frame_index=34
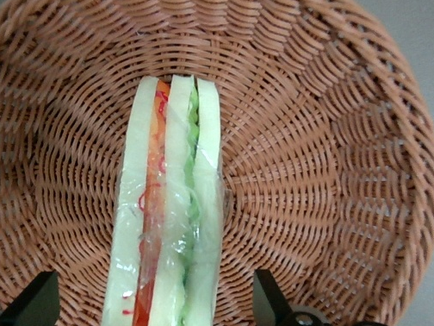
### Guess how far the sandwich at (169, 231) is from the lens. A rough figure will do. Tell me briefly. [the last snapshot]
About 0.15 metres from the camera.

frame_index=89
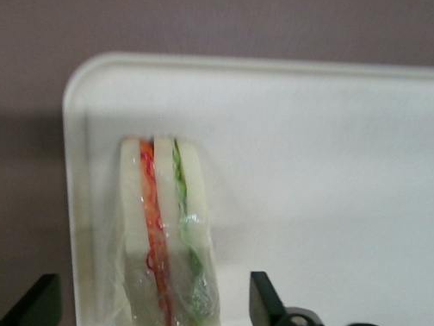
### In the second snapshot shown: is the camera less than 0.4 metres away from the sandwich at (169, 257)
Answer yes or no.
Yes.

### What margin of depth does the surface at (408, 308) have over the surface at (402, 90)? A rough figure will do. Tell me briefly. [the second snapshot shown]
Estimated 0.04 metres.

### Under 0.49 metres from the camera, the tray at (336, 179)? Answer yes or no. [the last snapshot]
Yes.

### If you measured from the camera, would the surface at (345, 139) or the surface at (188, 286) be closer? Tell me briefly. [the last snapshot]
The surface at (188, 286), it seems.

